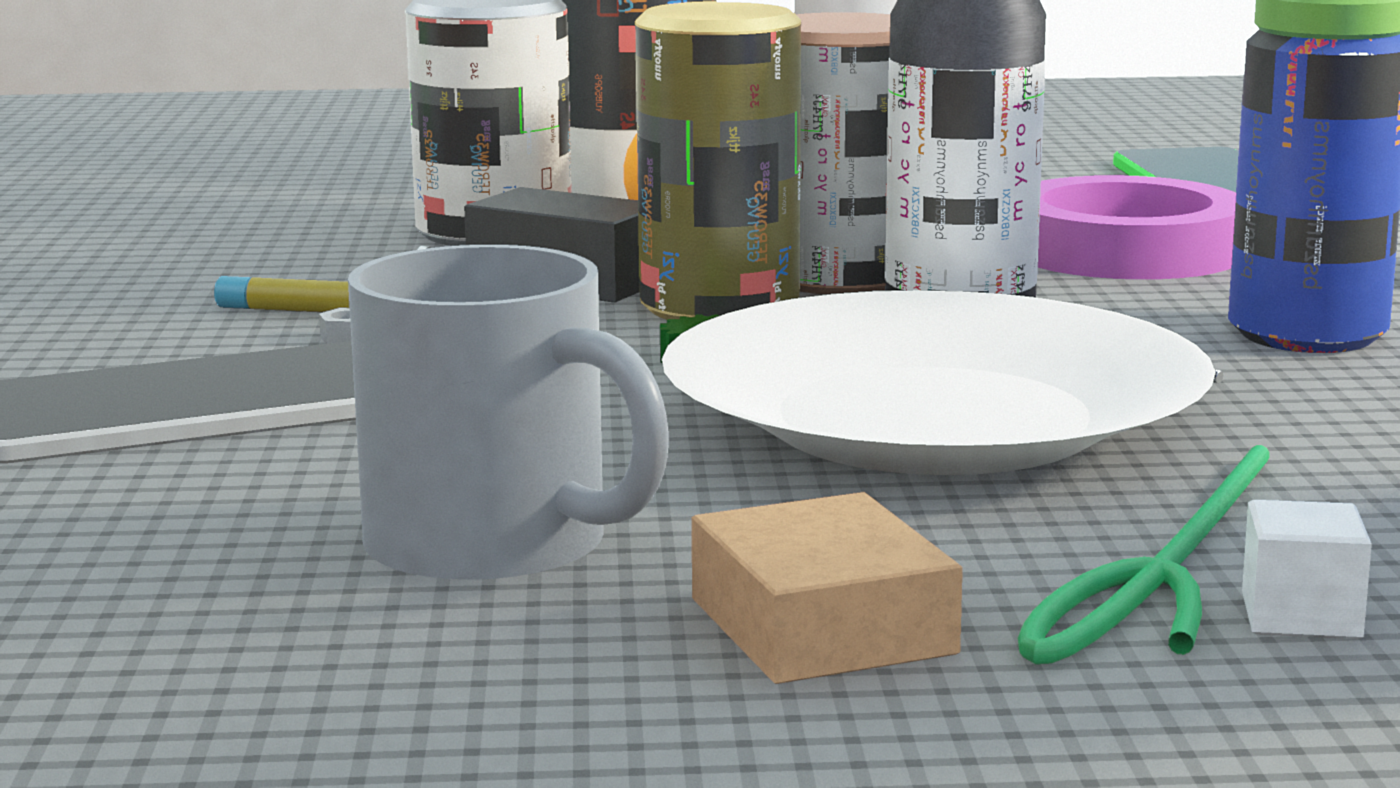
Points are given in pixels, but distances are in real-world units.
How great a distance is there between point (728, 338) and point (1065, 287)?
0.204m

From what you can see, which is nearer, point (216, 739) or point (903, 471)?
point (216, 739)

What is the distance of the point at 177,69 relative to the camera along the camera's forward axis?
4392 mm

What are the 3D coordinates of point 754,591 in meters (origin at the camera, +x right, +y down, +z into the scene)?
(0.014, 0.050, 0.567)

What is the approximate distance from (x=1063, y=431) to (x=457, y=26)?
0.380 metres

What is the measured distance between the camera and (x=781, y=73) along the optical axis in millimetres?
867

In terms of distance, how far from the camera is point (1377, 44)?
31.89 inches

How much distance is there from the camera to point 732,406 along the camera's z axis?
2.429 feet

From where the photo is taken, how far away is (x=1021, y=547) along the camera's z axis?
65.2 centimetres

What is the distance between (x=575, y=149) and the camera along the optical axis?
3.598 ft

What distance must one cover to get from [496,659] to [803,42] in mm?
402

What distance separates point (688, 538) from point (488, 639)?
9.1cm

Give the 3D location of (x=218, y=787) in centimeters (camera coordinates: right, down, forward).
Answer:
(-11.1, 9.1, 51.0)

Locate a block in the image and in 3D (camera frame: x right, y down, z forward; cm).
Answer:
(1306, 569), at (15.9, 4.6, 58.1)

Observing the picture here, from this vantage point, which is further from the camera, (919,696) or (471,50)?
(471,50)

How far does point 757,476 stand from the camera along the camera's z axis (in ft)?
2.344

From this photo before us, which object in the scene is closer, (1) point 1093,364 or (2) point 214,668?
(2) point 214,668

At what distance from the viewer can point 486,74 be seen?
0.994m
